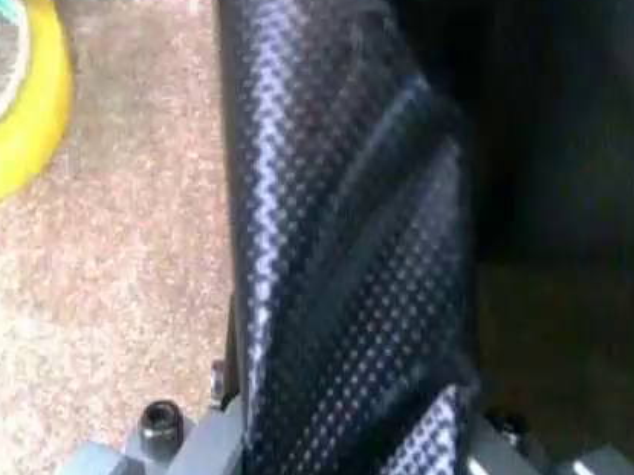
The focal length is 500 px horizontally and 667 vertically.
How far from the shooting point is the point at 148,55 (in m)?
0.317

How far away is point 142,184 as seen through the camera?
1.016 feet

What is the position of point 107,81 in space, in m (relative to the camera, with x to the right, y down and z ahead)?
(-0.135, -0.076, 0.310)

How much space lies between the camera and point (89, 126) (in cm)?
30.5

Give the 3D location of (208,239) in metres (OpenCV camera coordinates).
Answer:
(-0.070, 0.001, 0.316)

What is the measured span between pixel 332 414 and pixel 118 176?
0.265 m

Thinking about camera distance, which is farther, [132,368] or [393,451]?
[132,368]

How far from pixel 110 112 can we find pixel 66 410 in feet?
0.471

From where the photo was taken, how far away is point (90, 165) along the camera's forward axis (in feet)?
0.992

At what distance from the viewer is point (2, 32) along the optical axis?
29.9 centimetres

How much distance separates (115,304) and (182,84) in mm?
115

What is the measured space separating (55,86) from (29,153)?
3.4 centimetres

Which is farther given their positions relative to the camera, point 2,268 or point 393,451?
point 2,268

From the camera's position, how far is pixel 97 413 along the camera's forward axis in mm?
288

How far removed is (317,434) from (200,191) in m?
0.252

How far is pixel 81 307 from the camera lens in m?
0.291

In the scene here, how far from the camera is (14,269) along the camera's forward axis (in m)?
0.282

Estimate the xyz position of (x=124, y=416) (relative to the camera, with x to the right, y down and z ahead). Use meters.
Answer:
(-0.120, 0.083, 0.293)

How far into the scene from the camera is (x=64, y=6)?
30.8 cm
